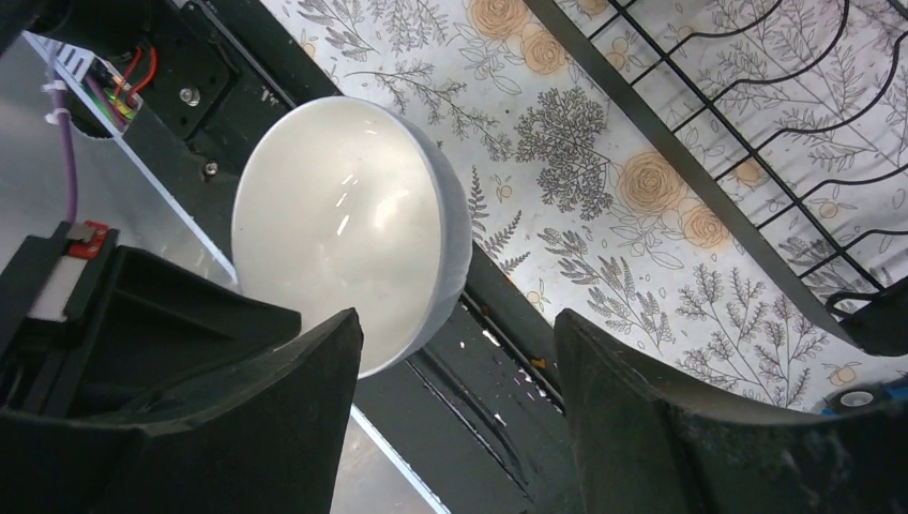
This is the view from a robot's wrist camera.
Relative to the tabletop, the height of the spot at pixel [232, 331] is 0.147 m.
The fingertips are 0.168 m off the tabletop.
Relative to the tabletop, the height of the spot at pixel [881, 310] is 0.031 m.
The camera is 0.309 m above the tabletop.
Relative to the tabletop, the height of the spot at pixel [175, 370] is 0.177 m.
